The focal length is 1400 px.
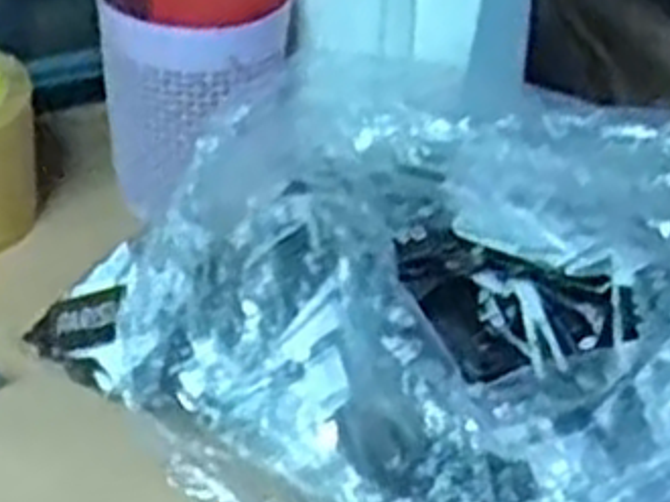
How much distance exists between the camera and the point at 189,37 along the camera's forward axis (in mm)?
690

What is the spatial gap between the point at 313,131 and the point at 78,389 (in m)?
0.160

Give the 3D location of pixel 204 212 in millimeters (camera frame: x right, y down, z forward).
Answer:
(-55, -16, 587)

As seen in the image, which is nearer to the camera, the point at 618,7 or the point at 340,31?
the point at 340,31

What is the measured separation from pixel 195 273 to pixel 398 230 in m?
0.098

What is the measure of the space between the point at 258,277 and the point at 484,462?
131 millimetres

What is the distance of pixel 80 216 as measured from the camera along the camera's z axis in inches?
29.30

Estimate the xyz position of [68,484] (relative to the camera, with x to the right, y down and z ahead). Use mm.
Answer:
(-119, 104, 611)

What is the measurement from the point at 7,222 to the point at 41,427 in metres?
0.138

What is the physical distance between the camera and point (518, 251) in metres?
0.637

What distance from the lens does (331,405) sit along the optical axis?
1.870 feet

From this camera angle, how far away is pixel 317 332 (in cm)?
57.8

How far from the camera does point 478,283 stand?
0.650m

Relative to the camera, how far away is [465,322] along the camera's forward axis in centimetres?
64.4

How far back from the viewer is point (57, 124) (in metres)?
0.837

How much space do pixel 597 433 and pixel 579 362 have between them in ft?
0.148

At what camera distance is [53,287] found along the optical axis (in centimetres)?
69.4

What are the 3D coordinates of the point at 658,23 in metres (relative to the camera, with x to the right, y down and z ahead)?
(0.223, -0.157, 1.031)

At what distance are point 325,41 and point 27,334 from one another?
0.696 ft
